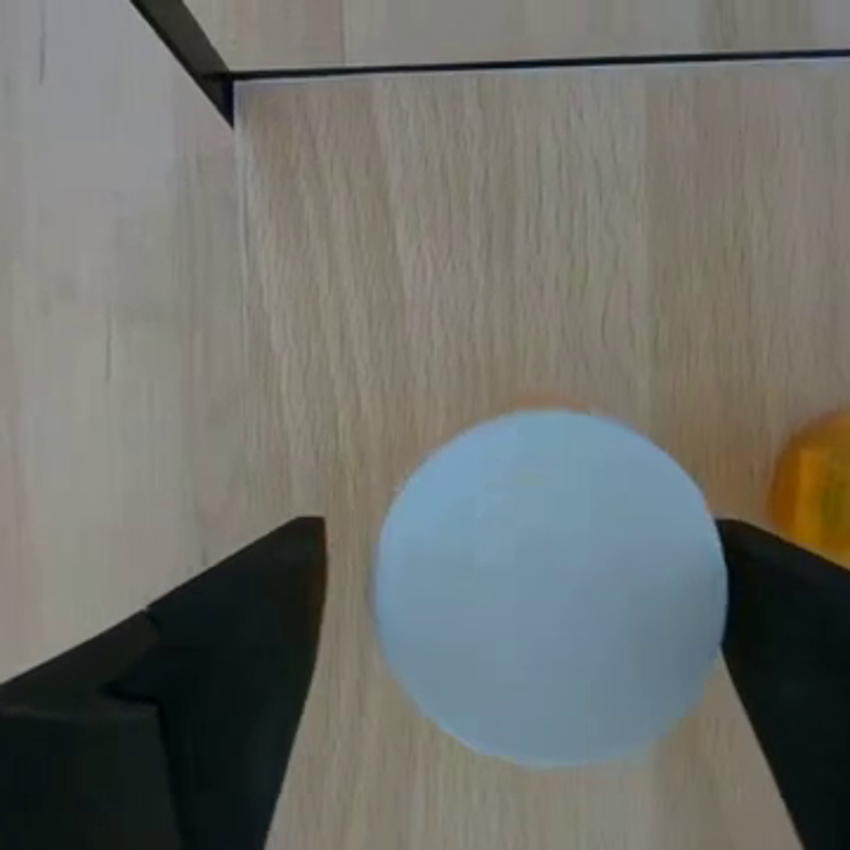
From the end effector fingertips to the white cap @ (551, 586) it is 22 millimetres.
